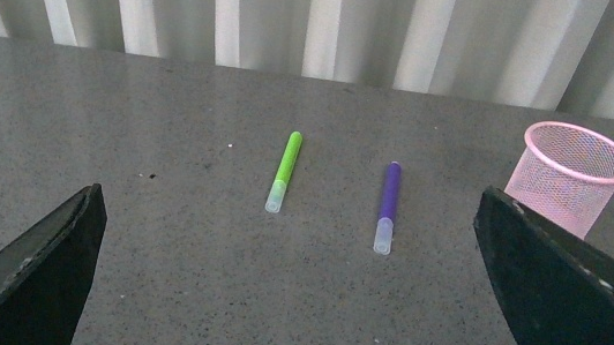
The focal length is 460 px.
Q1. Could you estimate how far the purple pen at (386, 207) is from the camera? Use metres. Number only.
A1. 0.477

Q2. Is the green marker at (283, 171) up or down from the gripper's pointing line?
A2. down

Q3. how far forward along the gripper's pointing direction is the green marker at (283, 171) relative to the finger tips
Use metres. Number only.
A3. 0.335

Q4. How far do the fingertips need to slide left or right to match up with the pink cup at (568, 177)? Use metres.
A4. 0.277 to the right

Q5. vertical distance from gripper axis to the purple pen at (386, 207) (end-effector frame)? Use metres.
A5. 0.258 down

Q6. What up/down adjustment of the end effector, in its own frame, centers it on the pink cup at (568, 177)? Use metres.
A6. 0.184 down

